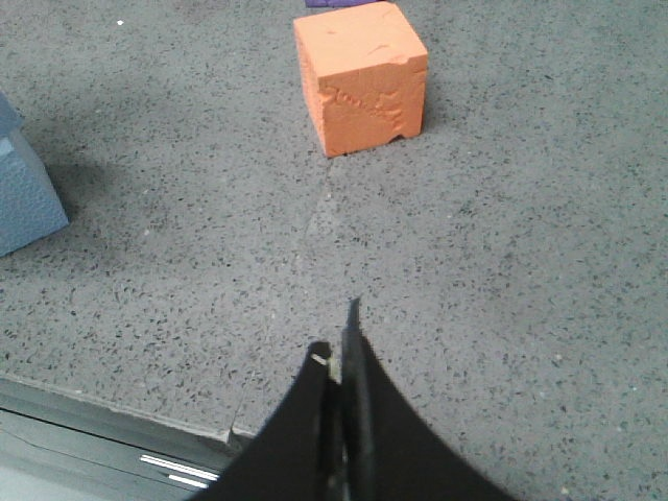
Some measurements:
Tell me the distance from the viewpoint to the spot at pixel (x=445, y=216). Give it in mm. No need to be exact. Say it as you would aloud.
Two hundred eighty-six millimetres

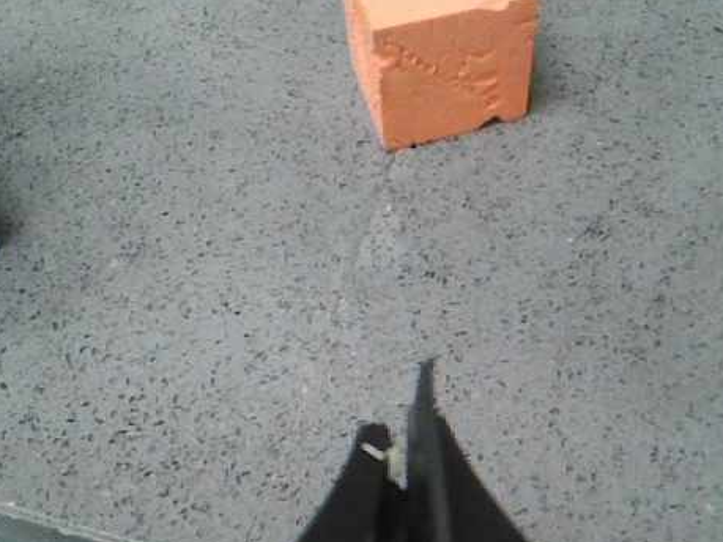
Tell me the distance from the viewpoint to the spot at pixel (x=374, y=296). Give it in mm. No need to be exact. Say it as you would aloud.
Two hundred seventy-eight millimetres

